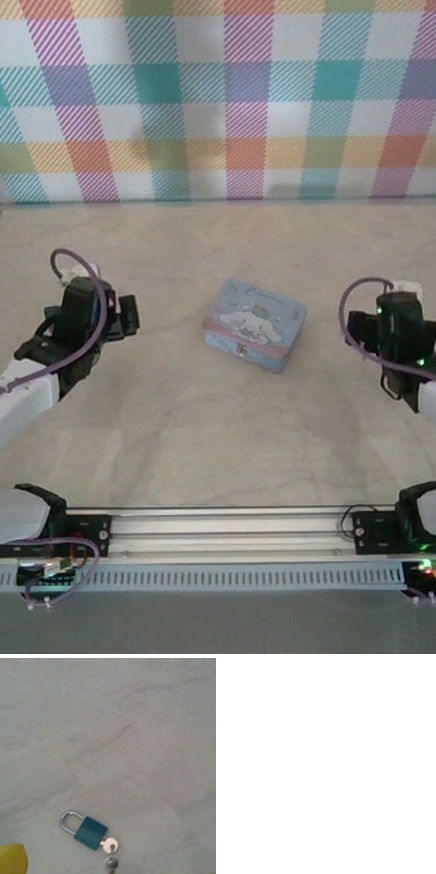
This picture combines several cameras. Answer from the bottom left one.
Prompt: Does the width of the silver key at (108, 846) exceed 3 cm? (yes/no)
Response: no

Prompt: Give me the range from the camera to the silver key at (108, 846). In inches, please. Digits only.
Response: 8.1

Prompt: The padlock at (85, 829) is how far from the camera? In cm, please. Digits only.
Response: 20.4

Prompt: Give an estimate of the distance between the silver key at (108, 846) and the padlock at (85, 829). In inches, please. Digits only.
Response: 1.1

